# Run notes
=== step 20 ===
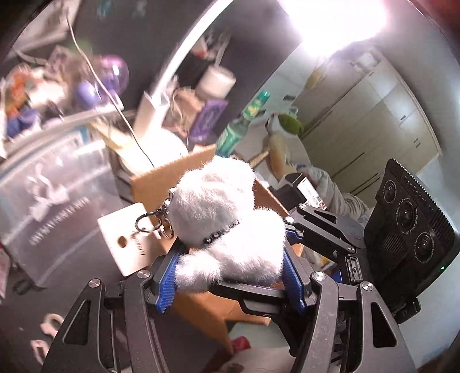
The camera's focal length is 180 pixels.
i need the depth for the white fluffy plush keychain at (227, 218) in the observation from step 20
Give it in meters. 0.092m.
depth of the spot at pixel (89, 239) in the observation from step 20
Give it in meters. 0.222m.
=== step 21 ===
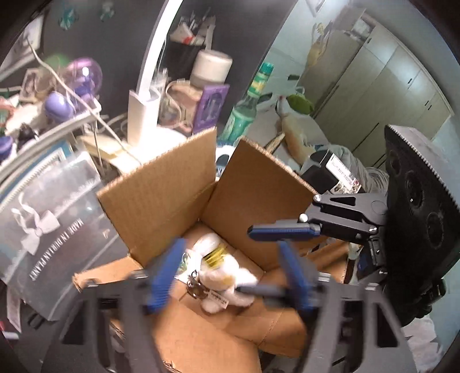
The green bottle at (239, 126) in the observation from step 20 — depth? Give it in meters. 0.391m.
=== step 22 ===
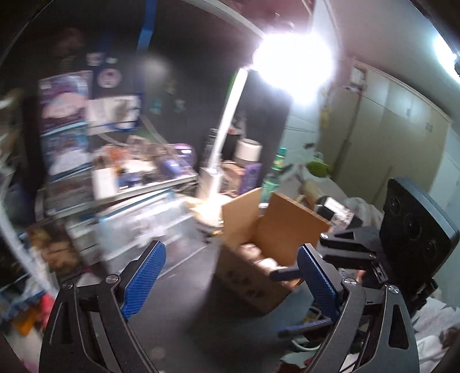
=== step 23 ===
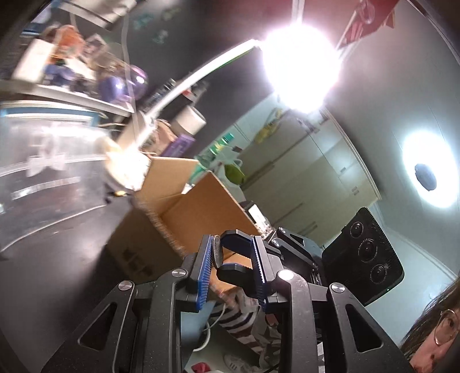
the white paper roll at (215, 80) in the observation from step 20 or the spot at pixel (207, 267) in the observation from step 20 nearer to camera The spot at pixel (207, 267) in the observation from step 20.
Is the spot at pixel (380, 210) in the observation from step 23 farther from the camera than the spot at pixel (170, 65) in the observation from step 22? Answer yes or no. Yes.
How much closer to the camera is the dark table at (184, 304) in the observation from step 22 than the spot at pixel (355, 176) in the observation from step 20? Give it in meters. 1.944m.
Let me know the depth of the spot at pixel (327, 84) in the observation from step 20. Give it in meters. 1.846m.
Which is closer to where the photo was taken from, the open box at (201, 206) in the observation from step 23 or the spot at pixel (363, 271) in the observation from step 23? The spot at pixel (363, 271) in the observation from step 23.
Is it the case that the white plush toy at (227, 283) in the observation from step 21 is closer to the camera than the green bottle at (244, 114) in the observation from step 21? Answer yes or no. Yes.
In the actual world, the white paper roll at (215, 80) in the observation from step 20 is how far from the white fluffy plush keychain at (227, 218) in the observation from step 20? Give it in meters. 0.437m.
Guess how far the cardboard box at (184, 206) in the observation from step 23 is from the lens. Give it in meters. 0.341m.
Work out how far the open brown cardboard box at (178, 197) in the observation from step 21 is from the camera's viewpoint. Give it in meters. 0.174m.
